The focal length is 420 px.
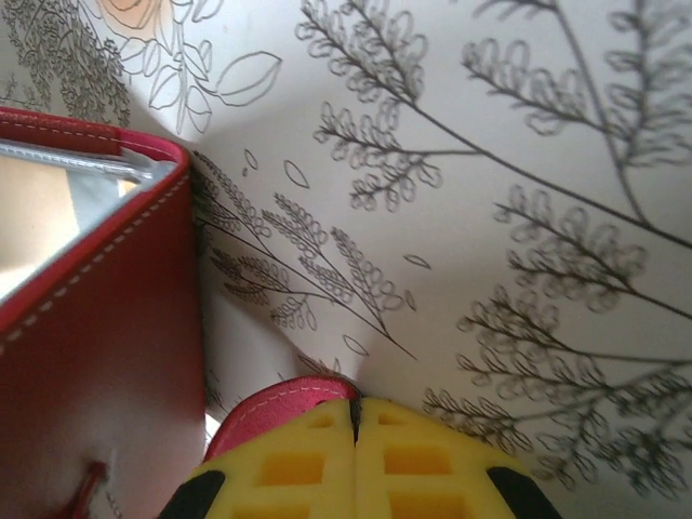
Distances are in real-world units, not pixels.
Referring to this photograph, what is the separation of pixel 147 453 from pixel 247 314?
4.1 centimetres

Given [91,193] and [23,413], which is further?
[91,193]

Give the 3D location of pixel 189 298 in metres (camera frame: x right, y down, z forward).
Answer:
(-0.042, 0.011, 0.112)

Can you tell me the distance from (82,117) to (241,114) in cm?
8.3

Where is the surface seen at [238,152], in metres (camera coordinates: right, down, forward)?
(-0.024, -0.023, 0.091)

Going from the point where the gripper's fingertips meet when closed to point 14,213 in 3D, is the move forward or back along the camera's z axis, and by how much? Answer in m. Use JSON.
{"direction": "forward", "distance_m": 0.021}

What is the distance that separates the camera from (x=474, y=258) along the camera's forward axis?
6.4cm

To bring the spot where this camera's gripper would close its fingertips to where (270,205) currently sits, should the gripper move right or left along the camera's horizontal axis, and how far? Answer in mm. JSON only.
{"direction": "left", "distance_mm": 18}

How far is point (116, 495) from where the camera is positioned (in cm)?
9.2

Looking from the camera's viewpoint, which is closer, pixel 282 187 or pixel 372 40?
pixel 372 40

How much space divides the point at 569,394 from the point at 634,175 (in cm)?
3.3

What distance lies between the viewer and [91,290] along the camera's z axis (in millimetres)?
66

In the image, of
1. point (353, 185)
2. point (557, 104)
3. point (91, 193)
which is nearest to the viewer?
point (557, 104)

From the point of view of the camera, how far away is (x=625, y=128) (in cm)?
4.6

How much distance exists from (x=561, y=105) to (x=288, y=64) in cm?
4.6

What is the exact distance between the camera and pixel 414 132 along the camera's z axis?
63 mm

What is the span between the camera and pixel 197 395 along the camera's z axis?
13.1 centimetres

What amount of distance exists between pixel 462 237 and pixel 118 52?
3.98 inches

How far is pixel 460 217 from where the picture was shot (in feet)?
0.21

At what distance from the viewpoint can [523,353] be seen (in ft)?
0.21

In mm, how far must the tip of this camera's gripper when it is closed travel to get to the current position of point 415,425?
21

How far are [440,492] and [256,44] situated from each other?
79 millimetres

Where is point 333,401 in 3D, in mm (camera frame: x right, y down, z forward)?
(-3, 29, 86)

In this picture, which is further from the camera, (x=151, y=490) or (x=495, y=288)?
(x=151, y=490)

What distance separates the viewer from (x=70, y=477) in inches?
3.00

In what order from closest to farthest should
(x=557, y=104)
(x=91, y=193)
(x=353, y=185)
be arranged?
1. (x=557, y=104)
2. (x=353, y=185)
3. (x=91, y=193)

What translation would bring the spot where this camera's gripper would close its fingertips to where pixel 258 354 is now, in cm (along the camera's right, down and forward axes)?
(-2.6, -1.0, 2.3)
